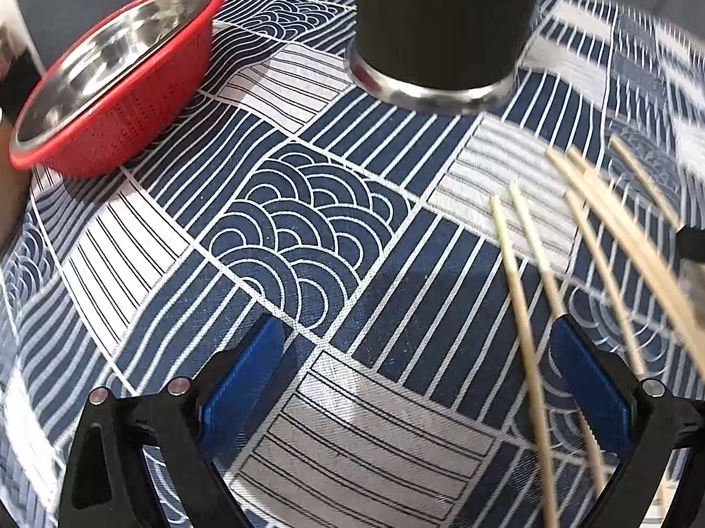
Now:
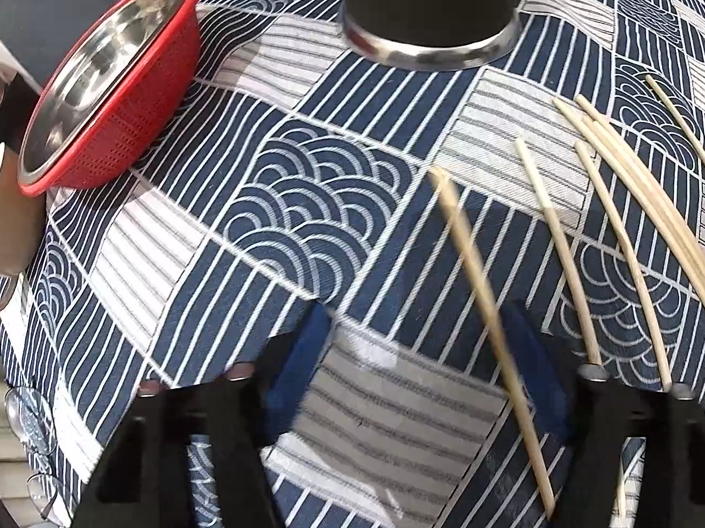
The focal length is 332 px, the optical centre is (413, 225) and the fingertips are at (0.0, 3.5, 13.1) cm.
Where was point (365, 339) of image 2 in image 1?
[350, 368]
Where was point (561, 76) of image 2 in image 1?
[554, 128]
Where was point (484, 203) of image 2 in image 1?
[476, 243]
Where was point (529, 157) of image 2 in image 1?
[521, 203]
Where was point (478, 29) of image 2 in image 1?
[481, 74]
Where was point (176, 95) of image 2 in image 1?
[179, 102]
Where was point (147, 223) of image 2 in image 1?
[130, 224]
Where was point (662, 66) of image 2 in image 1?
[649, 126]
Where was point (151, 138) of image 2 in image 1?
[147, 139]
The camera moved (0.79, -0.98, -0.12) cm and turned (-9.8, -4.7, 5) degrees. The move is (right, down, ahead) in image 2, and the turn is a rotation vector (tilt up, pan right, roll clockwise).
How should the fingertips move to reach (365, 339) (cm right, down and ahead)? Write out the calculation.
In image 1: (350, 368)
Lens distortion: too large to triangulate
Depth by eye ≈ 12.1 cm
Right of the camera ≈ -1.8 cm
Down from the camera ≈ 4.4 cm
Offset = (right, down, depth) − fingertips = (-1.8, 4.4, 12.1) − (0.0, 3.5, 13.1) = (-1.8, 0.9, -1.0) cm
Between the fingers? yes
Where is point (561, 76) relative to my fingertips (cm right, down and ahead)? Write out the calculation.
In image 1: (554, 128)
Lens distortion: too large to triangulate
Depth by eye ≈ 16.6 cm
Right of the camera ≈ 8.6 cm
Down from the camera ≈ -8.7 cm
Offset = (right, down, depth) − fingertips = (8.6, -8.7, 16.6) − (0.0, 3.5, 13.1) = (8.6, -12.2, 3.5) cm
Between the fingers? no
